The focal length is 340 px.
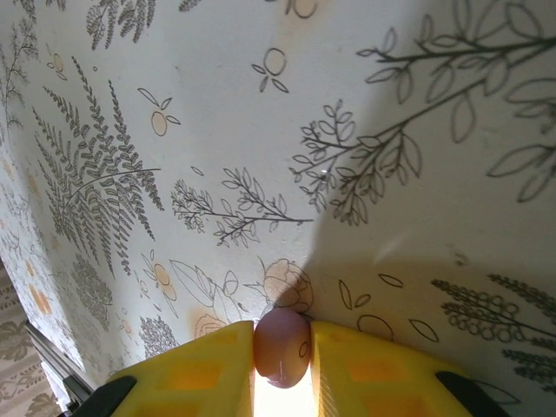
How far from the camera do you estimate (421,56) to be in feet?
0.177

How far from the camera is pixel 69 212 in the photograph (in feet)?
0.659

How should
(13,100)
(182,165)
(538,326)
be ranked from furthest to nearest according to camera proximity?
(13,100), (182,165), (538,326)

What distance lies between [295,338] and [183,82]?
76mm

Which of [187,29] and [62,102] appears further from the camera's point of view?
[62,102]

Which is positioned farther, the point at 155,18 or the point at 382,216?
the point at 155,18

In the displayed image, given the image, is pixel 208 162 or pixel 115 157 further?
pixel 115 157

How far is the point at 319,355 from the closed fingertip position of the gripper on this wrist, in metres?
0.023

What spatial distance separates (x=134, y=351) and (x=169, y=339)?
0.206 feet

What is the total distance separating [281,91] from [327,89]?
0.012 meters

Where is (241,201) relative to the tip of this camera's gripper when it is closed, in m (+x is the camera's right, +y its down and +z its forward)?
(-0.012, -0.038, 0.001)

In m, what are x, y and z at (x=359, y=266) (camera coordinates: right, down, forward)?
(0.018, 0.013, 0.076)

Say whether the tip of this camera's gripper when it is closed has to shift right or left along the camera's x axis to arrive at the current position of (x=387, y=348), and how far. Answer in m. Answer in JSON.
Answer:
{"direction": "right", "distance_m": 0.022}

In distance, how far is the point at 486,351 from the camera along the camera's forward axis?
63 millimetres

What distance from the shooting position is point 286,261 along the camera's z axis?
91mm

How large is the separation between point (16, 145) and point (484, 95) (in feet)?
0.907

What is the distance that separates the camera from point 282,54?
0.070 meters

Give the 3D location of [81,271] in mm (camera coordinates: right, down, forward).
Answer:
(-134, 42, 225)

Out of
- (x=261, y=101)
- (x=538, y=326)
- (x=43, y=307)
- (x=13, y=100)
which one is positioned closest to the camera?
(x=538, y=326)

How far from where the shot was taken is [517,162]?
50 millimetres

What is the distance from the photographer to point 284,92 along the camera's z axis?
7.3 centimetres

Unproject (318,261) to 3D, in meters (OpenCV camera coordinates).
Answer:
(0.009, 0.013, 0.083)

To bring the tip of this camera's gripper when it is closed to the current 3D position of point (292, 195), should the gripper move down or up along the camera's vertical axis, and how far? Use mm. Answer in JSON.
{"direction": "up", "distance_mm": 39}

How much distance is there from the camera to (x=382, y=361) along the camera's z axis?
2.78 inches

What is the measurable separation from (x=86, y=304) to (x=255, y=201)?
0.218 m

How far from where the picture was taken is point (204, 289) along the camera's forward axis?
125 millimetres
